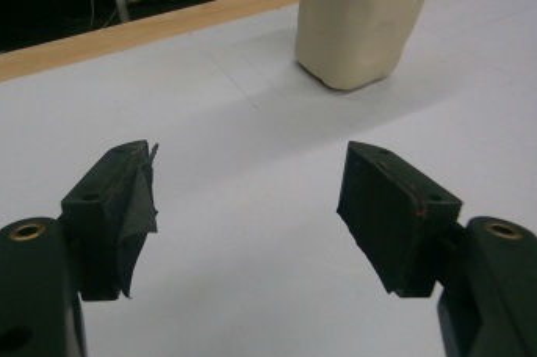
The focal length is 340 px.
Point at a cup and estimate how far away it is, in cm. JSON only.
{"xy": [356, 39], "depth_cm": 26.9}
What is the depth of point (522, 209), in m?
0.24
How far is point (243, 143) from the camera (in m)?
0.28
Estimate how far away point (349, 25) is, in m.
0.26
